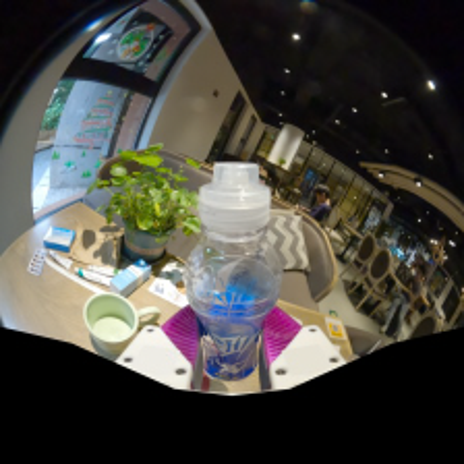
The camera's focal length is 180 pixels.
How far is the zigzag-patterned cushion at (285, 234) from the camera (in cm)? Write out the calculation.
Actual size ~ 36.7 cm
Edge pixels: (282, 216), (291, 267)
Size in the image = sqrt((291 - 282)**2 + (267 - 216)**2) = 52 px
Distance = focal length * actual size / size in the image = 180 * 36.7 / 52 = 127.0 cm
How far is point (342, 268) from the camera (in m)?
3.353
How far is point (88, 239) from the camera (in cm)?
36.9
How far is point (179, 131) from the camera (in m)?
1.877
